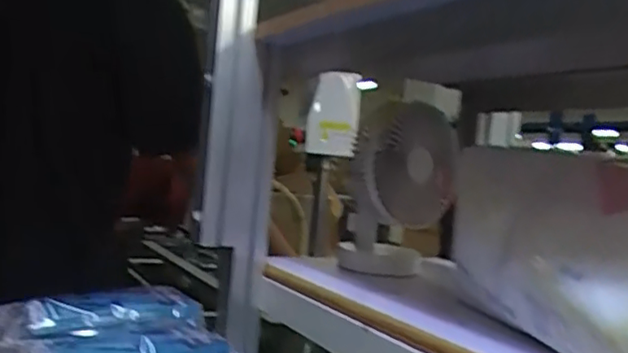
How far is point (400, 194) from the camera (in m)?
0.635
